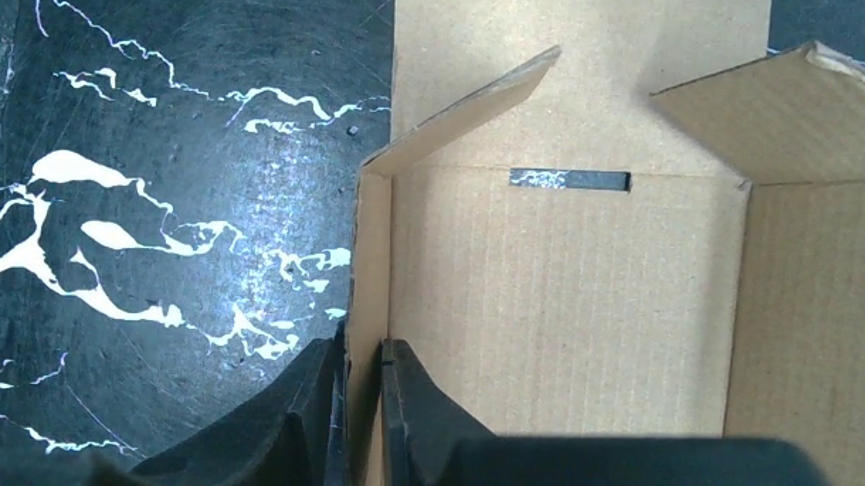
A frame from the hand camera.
Figure out the distance from the fingertips to the box located at (732,298). In centimetres, please. Roughly is fine.
around 10 centimeters
